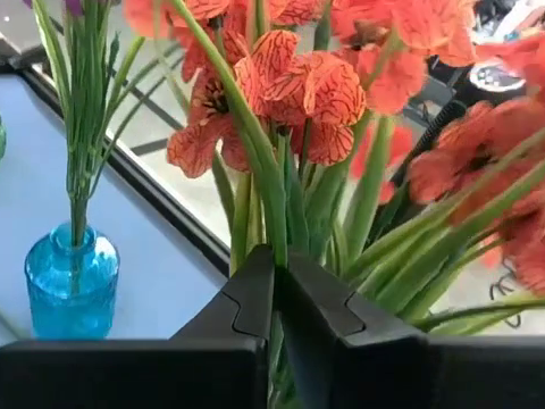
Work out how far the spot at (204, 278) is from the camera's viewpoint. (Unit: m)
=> 0.382
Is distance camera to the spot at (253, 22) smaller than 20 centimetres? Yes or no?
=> Yes.
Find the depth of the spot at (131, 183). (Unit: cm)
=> 44.3
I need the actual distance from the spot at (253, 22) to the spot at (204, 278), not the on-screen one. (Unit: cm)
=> 31.5
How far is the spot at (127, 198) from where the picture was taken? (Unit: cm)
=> 42.6
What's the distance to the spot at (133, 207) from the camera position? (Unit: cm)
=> 41.8
